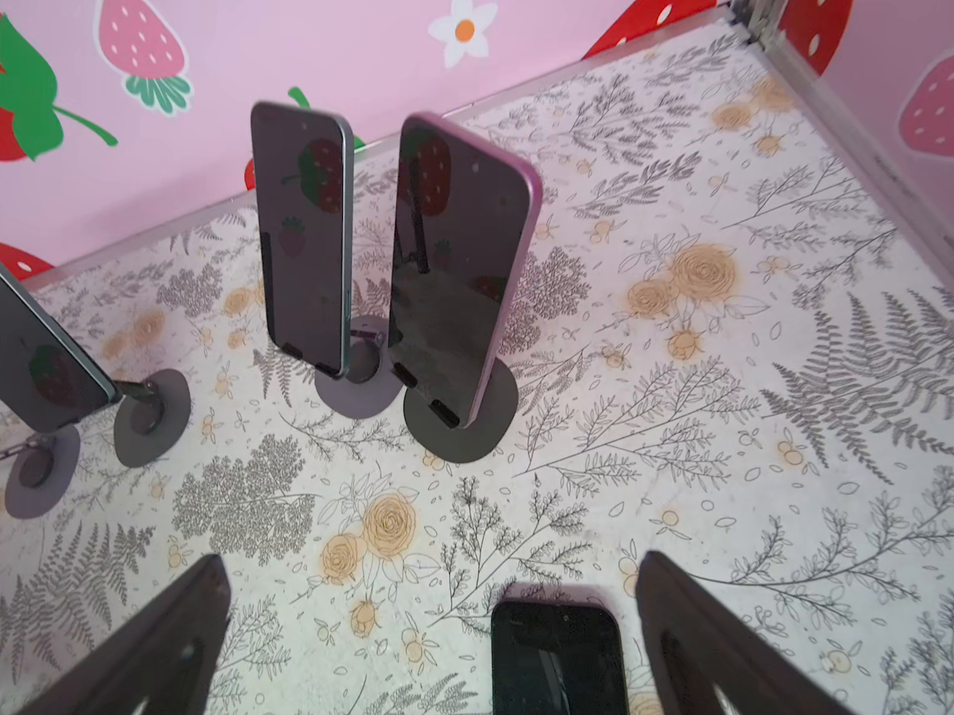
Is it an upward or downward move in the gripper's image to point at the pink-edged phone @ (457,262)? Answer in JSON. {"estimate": "up"}
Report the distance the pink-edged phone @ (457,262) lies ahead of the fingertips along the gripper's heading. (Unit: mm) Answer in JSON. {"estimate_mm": 120}
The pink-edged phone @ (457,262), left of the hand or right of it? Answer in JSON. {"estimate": "right"}
